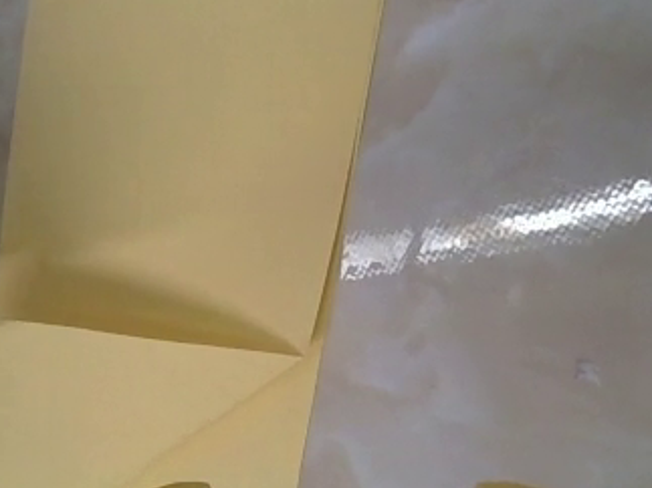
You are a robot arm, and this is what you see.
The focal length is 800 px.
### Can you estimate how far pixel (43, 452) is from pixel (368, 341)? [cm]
10.1 cm

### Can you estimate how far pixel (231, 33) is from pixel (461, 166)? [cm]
6.0 cm

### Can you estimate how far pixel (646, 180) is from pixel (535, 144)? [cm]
2.0 cm

